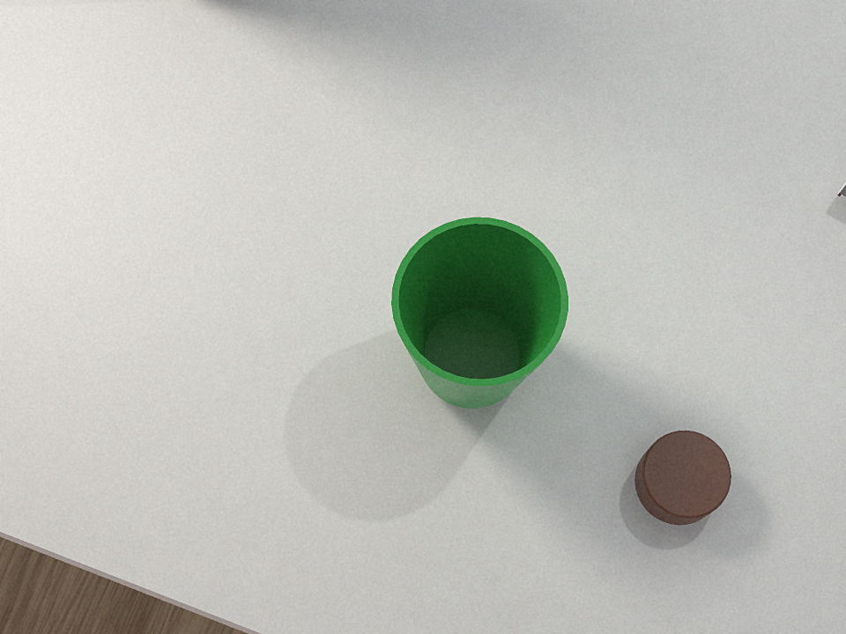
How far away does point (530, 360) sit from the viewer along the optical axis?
1.930 ft

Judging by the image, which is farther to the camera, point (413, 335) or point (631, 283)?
point (631, 283)

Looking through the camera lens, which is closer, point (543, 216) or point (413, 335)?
point (413, 335)

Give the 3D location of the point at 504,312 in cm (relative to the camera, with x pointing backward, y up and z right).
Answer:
(-63.4, 0.2, 3.8)

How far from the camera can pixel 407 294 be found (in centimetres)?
57.4

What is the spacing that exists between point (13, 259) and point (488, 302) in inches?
9.11

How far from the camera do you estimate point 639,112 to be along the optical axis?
67.7cm

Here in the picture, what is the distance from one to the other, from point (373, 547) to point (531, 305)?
0.434ft

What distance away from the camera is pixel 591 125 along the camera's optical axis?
675mm

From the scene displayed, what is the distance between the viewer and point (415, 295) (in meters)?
0.59

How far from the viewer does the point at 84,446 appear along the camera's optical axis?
2.063 feet

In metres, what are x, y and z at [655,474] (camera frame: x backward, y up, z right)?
(-0.602, -0.070, 0.104)

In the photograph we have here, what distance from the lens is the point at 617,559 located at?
615mm

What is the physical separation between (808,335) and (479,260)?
17.0 cm

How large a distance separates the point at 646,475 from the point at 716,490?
0.104ft

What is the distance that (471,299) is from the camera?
0.64 metres
